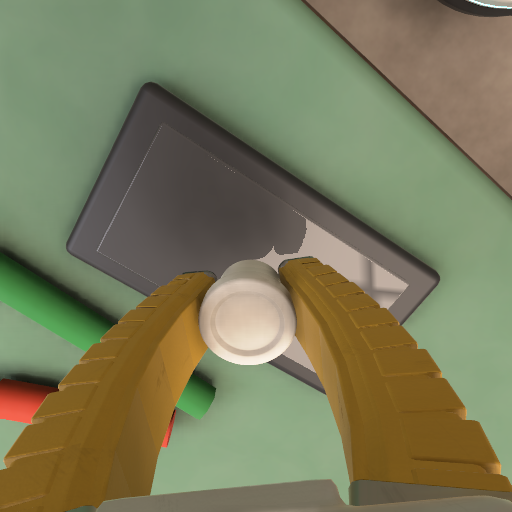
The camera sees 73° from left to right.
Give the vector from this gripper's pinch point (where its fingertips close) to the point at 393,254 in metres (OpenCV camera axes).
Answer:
(0.089, -0.020, 0.048)

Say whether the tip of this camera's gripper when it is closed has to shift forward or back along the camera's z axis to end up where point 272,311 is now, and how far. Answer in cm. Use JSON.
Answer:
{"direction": "back", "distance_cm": 2.9}

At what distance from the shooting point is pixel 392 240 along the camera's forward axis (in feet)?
0.745

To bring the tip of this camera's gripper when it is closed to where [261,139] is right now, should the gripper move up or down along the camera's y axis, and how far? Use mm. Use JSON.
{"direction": "up", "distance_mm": 89}

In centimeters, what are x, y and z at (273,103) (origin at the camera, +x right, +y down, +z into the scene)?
(1.0, -8.9, 20.0)

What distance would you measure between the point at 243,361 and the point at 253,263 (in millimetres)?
44

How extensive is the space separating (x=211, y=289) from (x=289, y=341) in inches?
1.52

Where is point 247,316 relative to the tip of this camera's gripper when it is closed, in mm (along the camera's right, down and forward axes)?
(-1, 6, -28)

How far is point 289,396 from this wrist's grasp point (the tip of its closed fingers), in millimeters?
140

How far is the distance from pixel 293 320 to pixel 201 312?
37mm

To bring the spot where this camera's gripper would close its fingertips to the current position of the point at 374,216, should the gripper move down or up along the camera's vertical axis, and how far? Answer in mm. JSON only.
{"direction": "up", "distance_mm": 44}

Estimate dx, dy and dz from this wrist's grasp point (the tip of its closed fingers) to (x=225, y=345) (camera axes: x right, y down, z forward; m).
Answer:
(-0.010, 0.019, -0.024)

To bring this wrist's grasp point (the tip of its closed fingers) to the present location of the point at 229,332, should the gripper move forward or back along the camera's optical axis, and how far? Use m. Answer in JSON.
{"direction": "back", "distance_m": 0.025}

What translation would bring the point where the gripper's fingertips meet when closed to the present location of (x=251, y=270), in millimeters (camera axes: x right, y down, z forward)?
(1, -12, -16)

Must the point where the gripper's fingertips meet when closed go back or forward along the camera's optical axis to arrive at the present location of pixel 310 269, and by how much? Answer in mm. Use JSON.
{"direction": "back", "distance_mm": 23}

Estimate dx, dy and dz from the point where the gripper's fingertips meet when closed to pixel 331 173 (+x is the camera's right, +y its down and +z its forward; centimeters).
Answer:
(5.0, -7.0, 4.6)

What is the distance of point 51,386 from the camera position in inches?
10.52

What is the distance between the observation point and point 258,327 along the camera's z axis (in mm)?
141

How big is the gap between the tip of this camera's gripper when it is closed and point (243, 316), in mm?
29

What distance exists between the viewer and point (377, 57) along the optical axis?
0.844 meters
